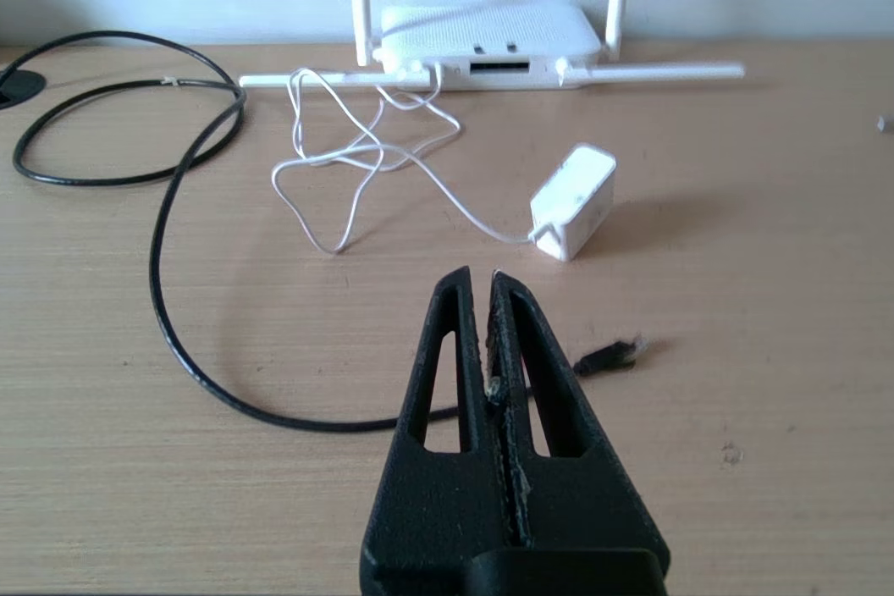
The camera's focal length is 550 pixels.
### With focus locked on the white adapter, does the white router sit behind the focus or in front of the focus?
behind the focus

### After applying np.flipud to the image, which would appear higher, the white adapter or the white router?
the white adapter

